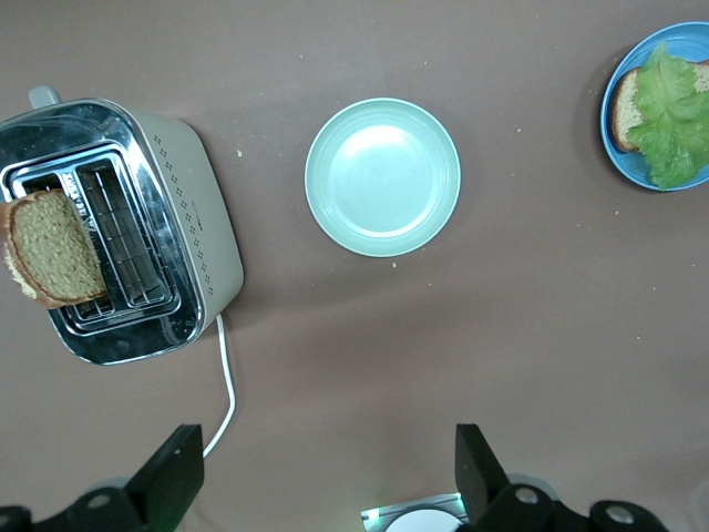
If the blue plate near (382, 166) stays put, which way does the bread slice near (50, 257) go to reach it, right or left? right
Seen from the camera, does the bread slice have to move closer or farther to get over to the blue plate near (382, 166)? farther
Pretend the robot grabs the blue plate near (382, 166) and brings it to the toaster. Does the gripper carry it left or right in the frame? left
